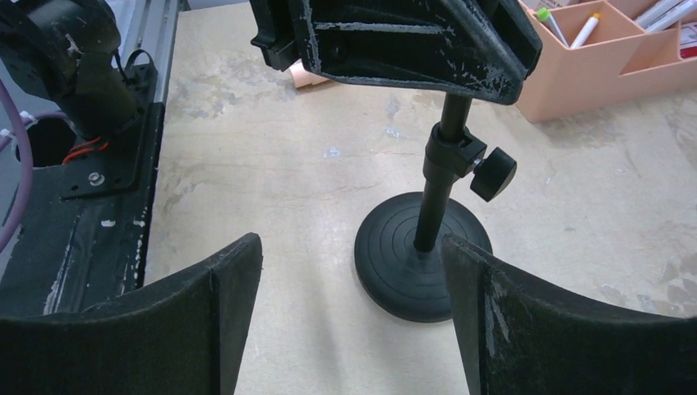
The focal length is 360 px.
Measured from the camera, the surface at 188,73 is 45.1 centimeters away.
The extra depth of the surface at 486,174 over the surface at 606,364 is 11.4 centimeters.
The surface at 99,86 sits 33.2 centimeters from the camera.
